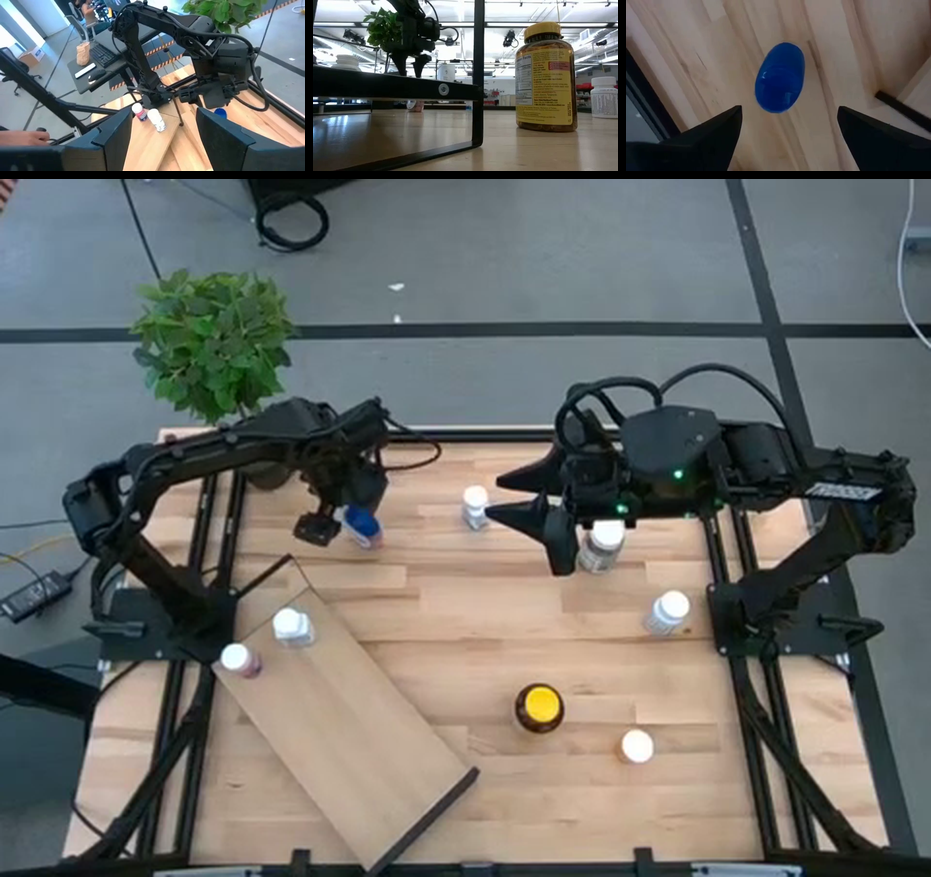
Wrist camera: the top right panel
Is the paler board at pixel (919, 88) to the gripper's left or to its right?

right

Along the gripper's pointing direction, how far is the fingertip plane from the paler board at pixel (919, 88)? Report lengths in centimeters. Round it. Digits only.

6

